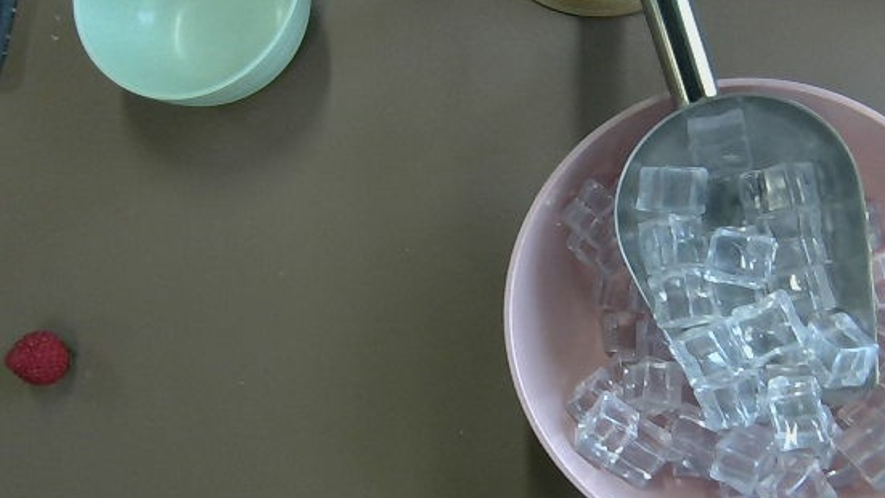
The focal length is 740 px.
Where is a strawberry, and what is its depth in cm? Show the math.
Position in the image: (40, 357)
Opposite edges: (21, 339), (62, 380)
Size in pixels = √((62 − 21)² + (380 − 339)²) = 58 px
Physical size ≈ 3.2 cm
Distance = focal length × physical size ÷ size in pixels = 740 × 3.2 ÷ 58 = 40.8 cm
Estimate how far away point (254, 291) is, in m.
0.44
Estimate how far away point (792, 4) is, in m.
0.41
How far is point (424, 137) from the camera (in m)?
0.43
